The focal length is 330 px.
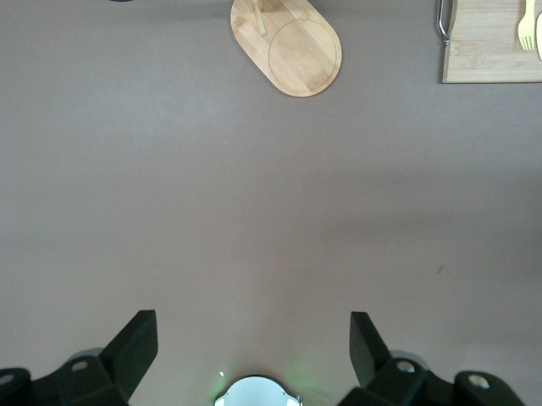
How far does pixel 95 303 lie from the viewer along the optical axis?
2.291 ft

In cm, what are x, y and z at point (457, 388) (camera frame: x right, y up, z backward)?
(5.4, -5.4, -9.6)

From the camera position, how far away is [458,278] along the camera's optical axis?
26.22 inches

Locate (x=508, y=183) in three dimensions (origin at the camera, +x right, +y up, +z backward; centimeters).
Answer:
(44.9, 4.4, -62.2)

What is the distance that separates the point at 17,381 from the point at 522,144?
0.76 metres

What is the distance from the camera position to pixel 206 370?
0.73m

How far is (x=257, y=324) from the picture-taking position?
69.9cm

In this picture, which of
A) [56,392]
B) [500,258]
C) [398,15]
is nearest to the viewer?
[56,392]

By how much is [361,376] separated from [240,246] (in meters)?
0.54

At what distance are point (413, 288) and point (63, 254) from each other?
0.73 meters

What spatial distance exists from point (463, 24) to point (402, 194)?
303mm

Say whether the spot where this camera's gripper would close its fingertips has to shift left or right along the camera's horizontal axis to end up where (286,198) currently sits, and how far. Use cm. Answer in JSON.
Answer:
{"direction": "right", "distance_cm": 3.5}

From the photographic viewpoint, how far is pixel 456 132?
60.4 centimetres

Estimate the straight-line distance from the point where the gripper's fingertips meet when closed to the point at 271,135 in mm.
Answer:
489

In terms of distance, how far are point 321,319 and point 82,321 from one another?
518mm

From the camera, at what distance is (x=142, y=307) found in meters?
0.70

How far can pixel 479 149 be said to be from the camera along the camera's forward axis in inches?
23.99

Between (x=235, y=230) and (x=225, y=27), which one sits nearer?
(x=225, y=27)

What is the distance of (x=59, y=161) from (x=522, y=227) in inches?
35.99

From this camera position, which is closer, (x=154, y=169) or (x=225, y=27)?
(x=225, y=27)

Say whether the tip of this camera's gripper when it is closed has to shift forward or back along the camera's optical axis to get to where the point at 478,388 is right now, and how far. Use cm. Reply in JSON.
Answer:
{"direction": "back", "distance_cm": 7.2}

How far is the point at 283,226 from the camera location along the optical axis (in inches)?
25.61

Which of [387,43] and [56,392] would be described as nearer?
[56,392]

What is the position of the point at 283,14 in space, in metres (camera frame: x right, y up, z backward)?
(0.016, 0.329, -0.558)

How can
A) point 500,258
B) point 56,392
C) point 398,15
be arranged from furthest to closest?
point 500,258
point 398,15
point 56,392

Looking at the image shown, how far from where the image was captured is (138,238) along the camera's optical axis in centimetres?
66.4

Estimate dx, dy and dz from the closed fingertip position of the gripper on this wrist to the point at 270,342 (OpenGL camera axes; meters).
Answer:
(0.004, -0.231, -0.544)
